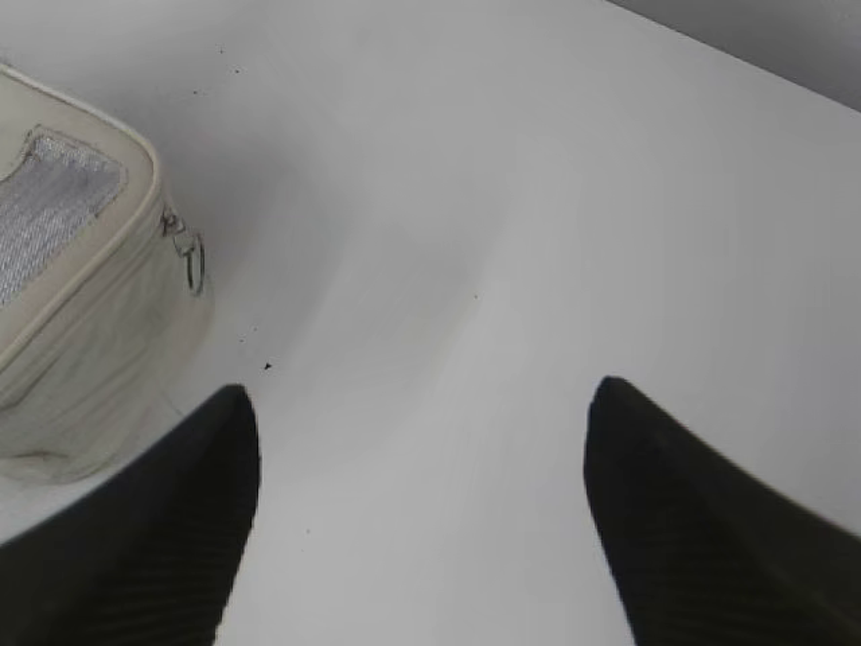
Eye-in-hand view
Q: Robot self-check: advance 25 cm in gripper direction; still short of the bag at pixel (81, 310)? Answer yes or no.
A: no
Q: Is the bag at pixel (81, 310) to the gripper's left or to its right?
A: The bag at pixel (81, 310)? left.
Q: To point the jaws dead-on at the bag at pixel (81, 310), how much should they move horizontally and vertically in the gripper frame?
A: Move 11.8 cm left and 2.6 cm down.
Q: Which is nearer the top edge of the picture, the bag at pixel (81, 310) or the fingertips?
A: The bag at pixel (81, 310) is nearer the top of the picture than the fingertips.
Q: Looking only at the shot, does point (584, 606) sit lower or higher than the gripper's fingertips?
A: Point (584, 606) is lower in the shot.
